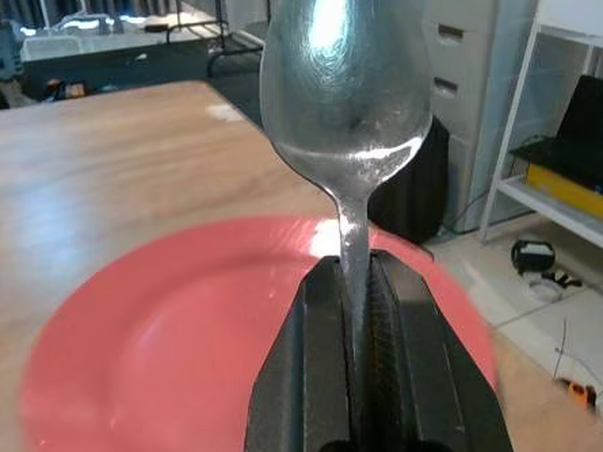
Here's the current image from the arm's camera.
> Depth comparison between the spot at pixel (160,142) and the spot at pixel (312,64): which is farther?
the spot at pixel (160,142)
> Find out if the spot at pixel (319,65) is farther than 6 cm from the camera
yes
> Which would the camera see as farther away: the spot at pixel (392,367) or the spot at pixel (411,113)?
the spot at pixel (411,113)
